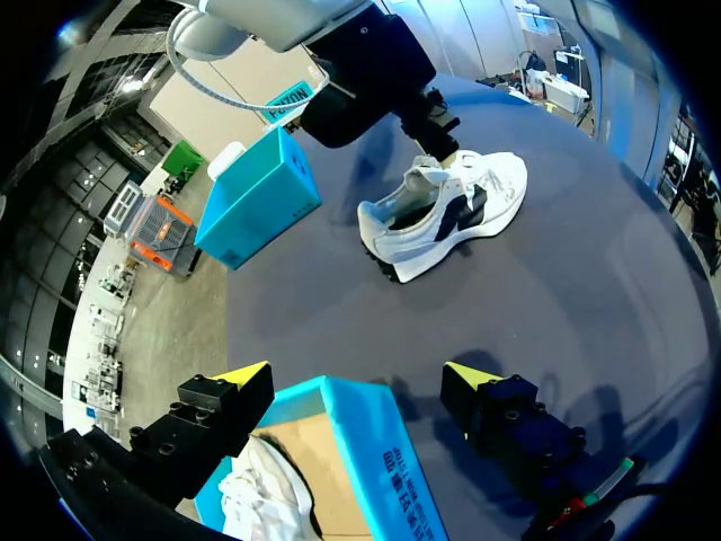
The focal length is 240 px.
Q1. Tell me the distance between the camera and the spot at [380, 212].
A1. 12.4 in

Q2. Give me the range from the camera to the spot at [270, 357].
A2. 15.5 in

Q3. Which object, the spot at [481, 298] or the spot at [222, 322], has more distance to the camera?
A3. the spot at [222, 322]

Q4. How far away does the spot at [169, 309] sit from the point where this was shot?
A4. 105.1 in

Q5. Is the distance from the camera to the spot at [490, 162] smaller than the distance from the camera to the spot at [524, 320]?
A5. no

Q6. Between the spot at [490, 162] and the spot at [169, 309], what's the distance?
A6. 152.4 in

